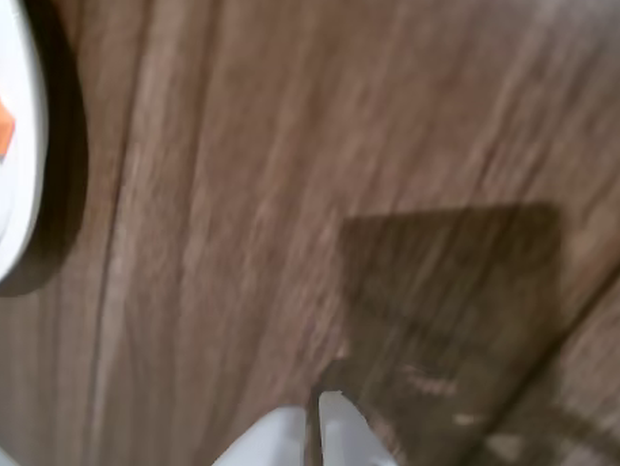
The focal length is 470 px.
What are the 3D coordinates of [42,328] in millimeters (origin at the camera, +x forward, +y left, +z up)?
(224, 134, -48)

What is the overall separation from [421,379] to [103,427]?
0.545ft

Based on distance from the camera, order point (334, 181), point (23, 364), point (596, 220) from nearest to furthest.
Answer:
point (596, 220) < point (334, 181) < point (23, 364)

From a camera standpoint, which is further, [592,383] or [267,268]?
[267,268]

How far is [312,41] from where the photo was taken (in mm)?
126

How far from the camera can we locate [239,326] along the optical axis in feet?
0.539

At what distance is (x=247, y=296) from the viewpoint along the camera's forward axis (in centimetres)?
15.9

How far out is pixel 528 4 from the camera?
0.105m

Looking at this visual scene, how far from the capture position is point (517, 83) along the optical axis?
0.109 metres

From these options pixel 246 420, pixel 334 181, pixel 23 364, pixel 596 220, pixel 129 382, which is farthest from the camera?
pixel 23 364

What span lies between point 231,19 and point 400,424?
0.425 feet

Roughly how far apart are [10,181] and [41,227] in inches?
1.11

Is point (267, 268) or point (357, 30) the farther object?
point (267, 268)

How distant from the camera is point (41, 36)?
17.0 cm

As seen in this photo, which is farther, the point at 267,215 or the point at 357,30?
the point at 267,215

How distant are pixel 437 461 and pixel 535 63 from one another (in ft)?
0.362

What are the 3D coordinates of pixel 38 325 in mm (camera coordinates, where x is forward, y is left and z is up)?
(225, 137, -47)

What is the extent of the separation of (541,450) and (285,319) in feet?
0.254

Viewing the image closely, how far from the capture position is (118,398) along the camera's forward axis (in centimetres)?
21.0

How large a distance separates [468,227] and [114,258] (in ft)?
0.443

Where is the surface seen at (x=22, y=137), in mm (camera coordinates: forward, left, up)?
(153, 98, 32)

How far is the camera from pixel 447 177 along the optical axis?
120 millimetres

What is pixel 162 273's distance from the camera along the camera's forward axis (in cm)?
17.5
